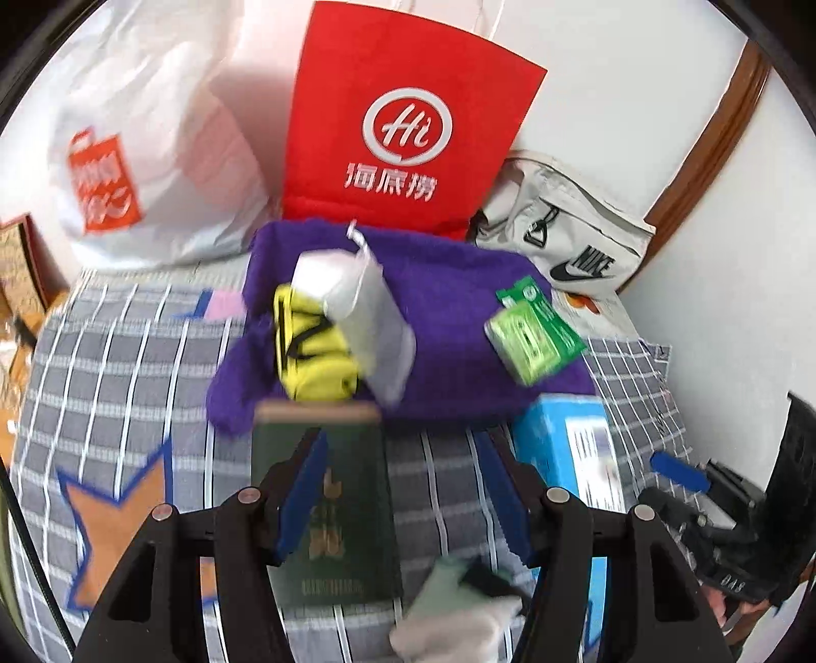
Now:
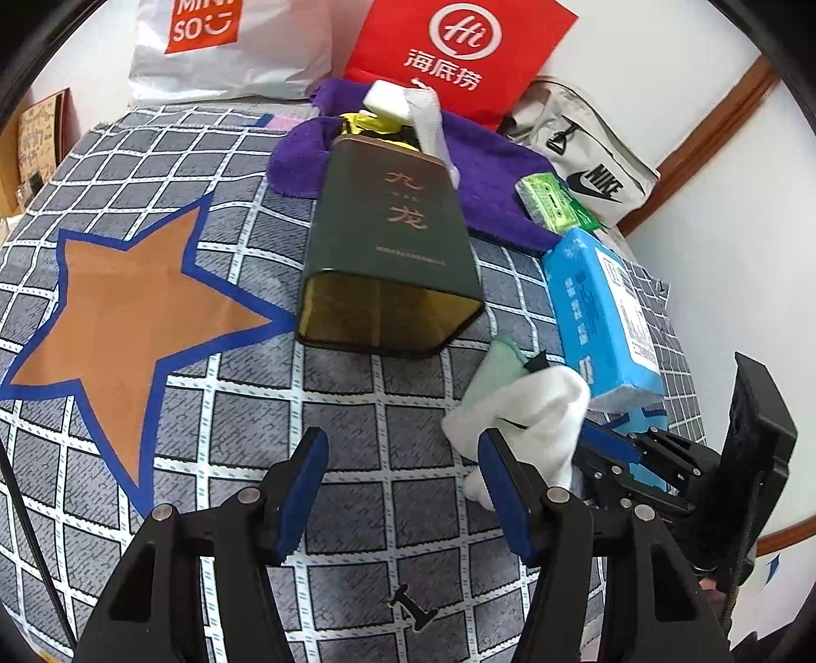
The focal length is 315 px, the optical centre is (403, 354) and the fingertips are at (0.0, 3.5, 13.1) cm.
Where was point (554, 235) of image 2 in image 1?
[525, 393]
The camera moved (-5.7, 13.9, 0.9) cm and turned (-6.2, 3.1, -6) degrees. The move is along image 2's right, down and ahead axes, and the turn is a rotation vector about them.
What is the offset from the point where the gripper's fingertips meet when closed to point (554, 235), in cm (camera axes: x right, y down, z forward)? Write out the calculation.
Same point in image 1: (525, 393)
Lens distortion: too large to triangulate
Depth by eye ≈ 25.8 cm
Right of the camera ≈ 14.3 cm
Down from the camera ≈ -11.3 cm
Offset = (right, down, depth) − fingertips = (14.3, -11.3, 25.8) − (0.0, 3.5, 13.1) = (14.3, -14.8, 12.7) cm
Between the fingers? no
